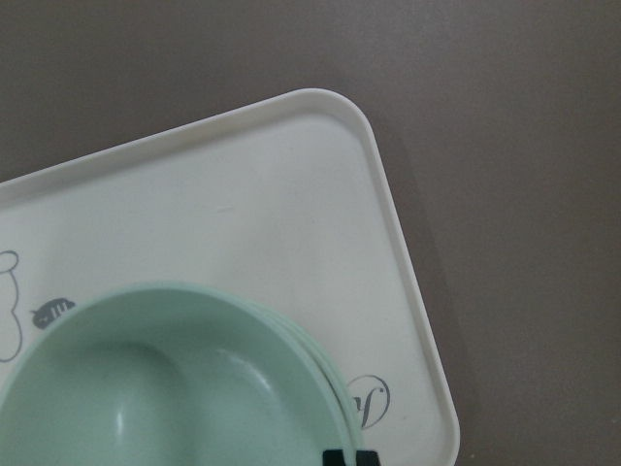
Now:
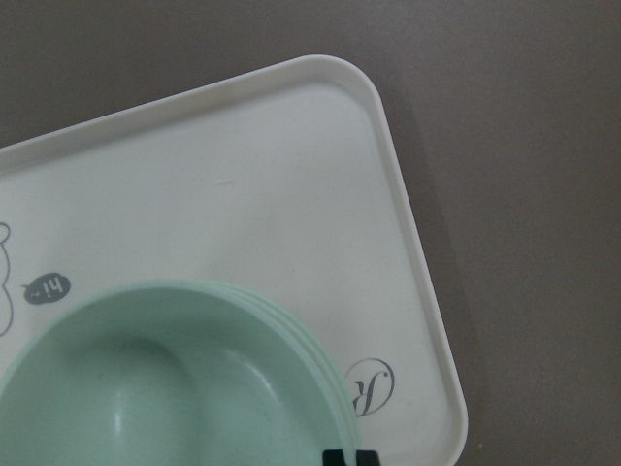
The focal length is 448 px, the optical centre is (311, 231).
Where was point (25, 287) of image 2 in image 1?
[34, 313]
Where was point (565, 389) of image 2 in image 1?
[551, 401]
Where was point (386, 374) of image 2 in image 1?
[382, 390]
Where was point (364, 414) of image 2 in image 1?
[362, 428]
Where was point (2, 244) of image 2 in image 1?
[11, 271]
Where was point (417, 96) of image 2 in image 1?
[406, 125]
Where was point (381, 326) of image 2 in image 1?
[377, 344]
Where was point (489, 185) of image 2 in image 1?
[476, 209]
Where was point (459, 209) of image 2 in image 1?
[448, 231]
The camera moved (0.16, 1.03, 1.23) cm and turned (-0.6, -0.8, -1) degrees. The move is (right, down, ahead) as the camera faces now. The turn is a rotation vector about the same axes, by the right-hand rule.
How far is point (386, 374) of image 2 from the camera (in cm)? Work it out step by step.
In image 1: (382, 390)
Lens distortion: small
Without the rotation = (382, 390) rotated by (0.6, 0.8, 1) degrees = (385, 386)
Shift in y = 386 − 374 = 12 px
Pixels from centre = 386 − 231 = 155 px
Depth = (focal length × move down − pixels from centre × move ahead) / shift = (448 × 1.03 − 155 × 1.23) / 12 = (461.44 − 190.65) / 12 = 270.79 / 12 = 22.6 cm
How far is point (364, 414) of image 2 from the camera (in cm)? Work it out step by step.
In image 1: (362, 428)
Lens distortion: small
Without the rotation = (362, 428) rotated by (0.6, 0.8, 1) degrees = (365, 424)
Shift in y = 424 − 414 = 10 px
Pixels from centre = 424 − 231 = 193 px
Depth = (focal length × move down − pixels from centre × move ahead) / shift = (448 × 1.03 − 193 × 1.23) / 10 = (461.44 − 237.39) / 10 = 224.05 / 10 = 22.4 cm
